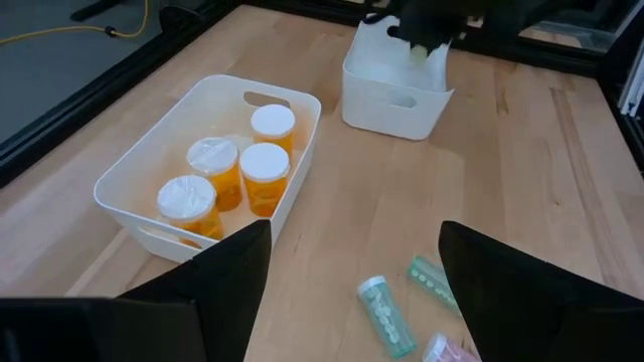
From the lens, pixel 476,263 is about 8.4 centimeters away.
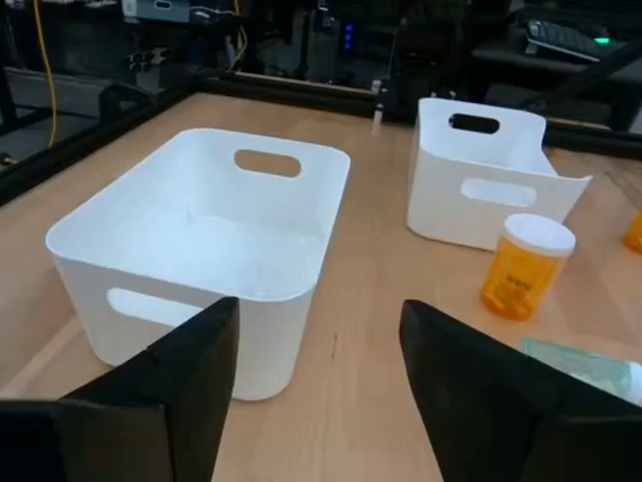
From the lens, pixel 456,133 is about 53.9 centimeters away.
